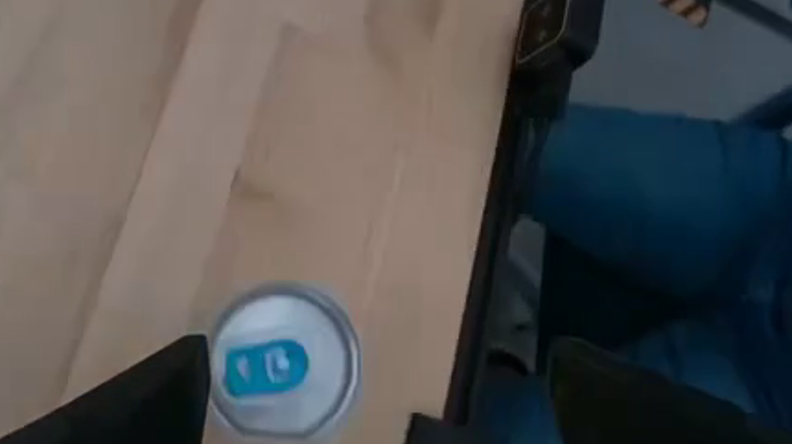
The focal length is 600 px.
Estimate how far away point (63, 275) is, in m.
0.295
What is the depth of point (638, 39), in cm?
162.8
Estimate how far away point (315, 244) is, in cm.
33.7
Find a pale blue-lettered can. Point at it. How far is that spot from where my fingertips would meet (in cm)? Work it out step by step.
Where the fingertips would meet: at (393, 369), depth ≈ 11.0 cm
Pale blue-lettered can: at (286, 350), depth ≈ 31.8 cm
Forward = object depth - fingertip depth = 31.8 - 11.0 = 20.8 cm
Right of the fingertips ≈ -3.7 cm
Down from the fingertips ≈ 2.7 cm
Distance = sqrt(forward^2 + right^2 + down^2) = sqrt(20.8^2 + (-3.7)^2 + 2.7^2) = 21.3 cm
